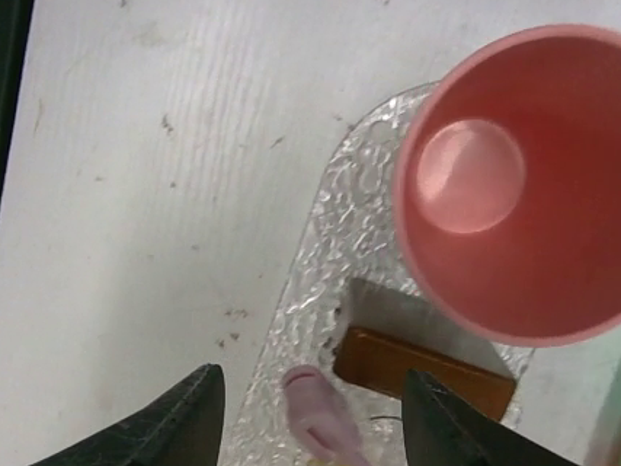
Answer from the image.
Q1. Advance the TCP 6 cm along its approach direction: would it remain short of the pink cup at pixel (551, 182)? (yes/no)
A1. Yes.

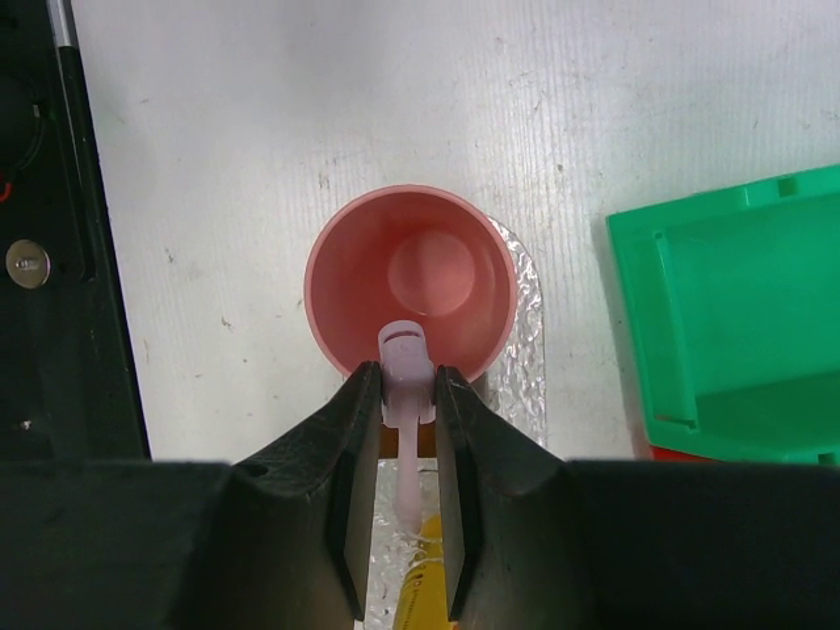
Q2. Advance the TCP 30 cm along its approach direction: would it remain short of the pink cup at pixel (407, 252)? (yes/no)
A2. No.

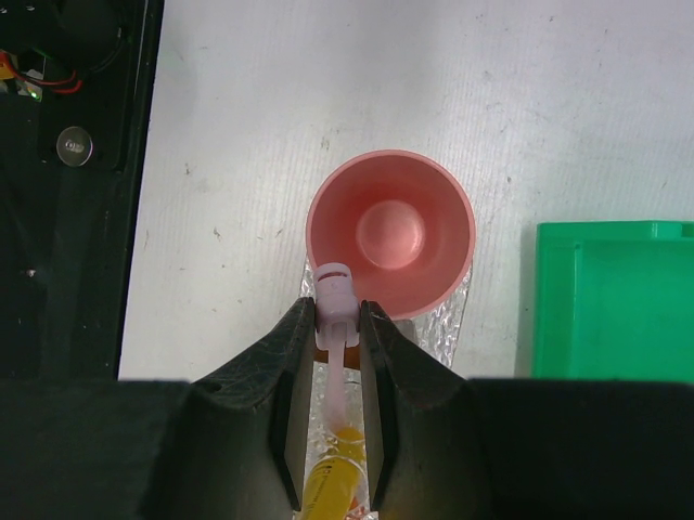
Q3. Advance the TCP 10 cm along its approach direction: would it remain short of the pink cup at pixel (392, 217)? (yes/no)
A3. Yes.

